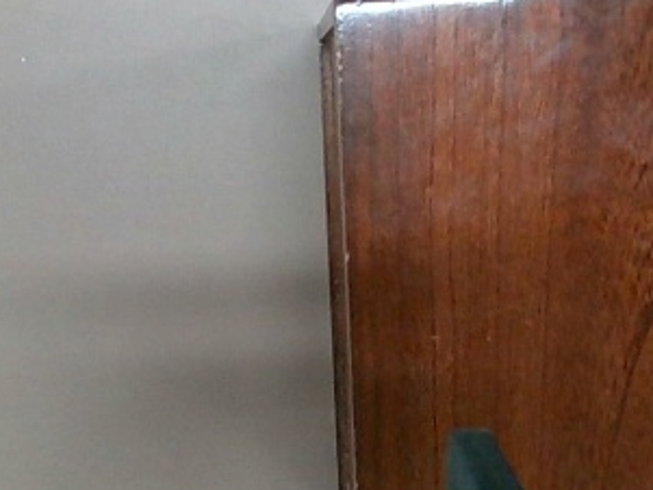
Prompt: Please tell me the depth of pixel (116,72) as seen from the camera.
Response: Close to 0.553 meters.

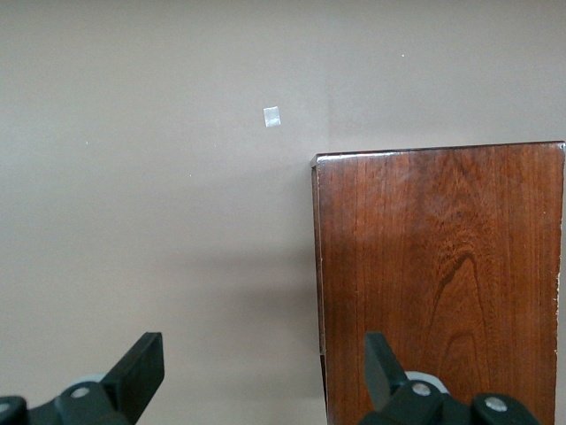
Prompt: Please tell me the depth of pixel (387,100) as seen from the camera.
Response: Close to 0.550 meters.

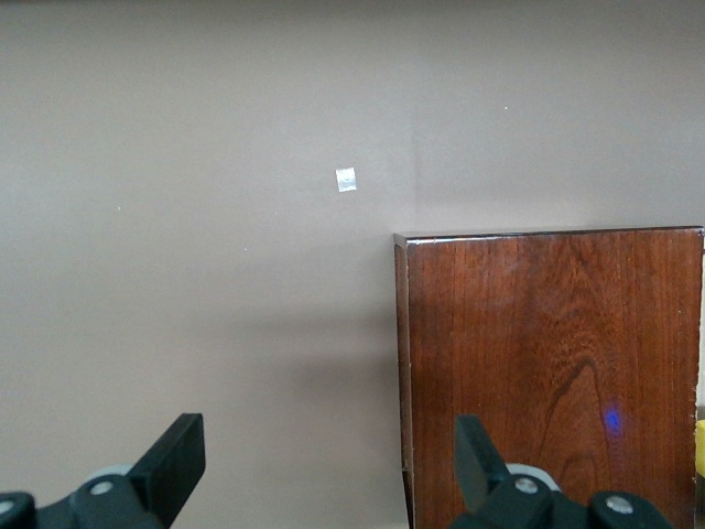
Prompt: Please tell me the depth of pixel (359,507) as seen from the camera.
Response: Close to 0.617 meters.

